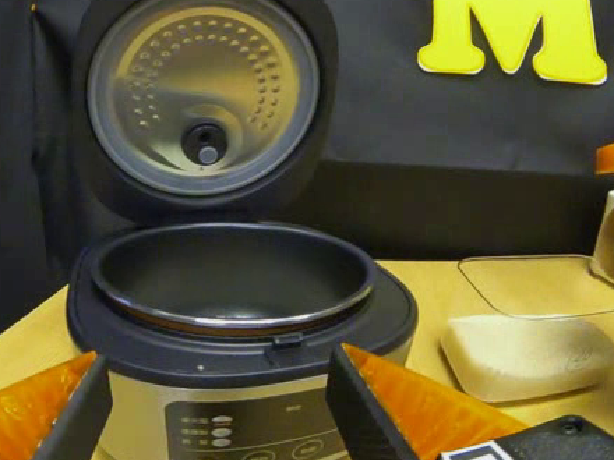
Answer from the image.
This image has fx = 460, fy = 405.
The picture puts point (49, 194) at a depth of 74 centimetres.
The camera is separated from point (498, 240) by 70 centimetres.
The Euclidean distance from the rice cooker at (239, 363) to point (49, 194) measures 73 centimetres.
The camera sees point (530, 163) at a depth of 63 centimetres.
